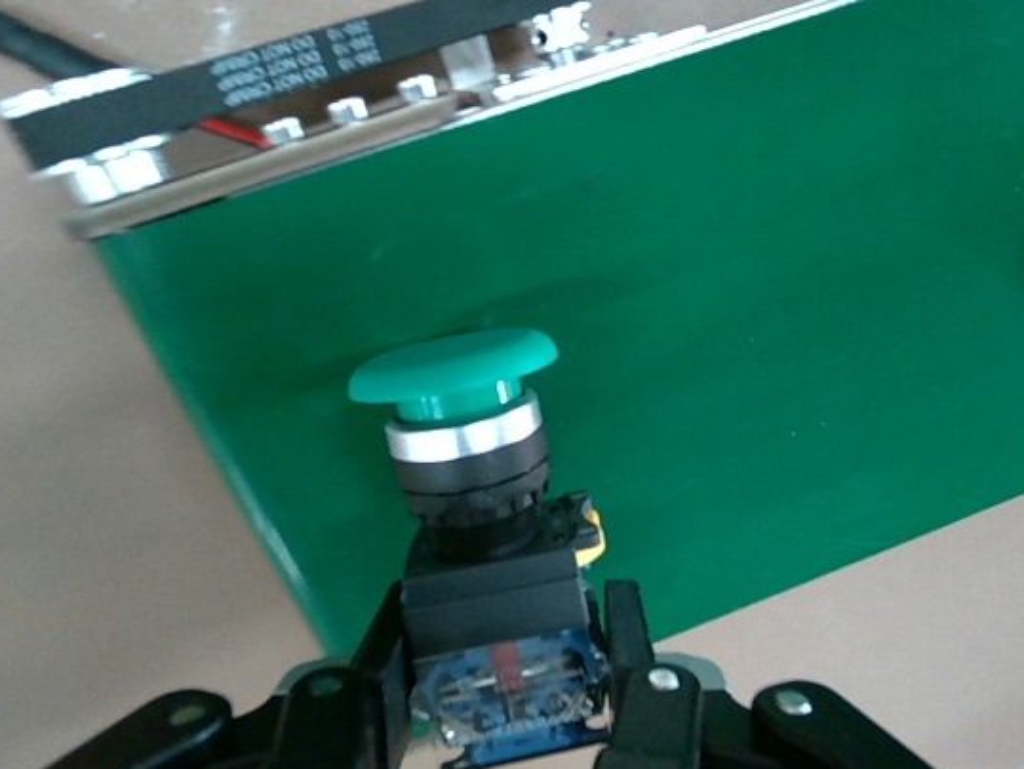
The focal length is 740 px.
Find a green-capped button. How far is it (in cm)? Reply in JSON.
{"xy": [452, 377], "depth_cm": 13.4}
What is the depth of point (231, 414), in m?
0.16
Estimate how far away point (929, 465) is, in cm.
20.5
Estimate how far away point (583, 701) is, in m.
0.13
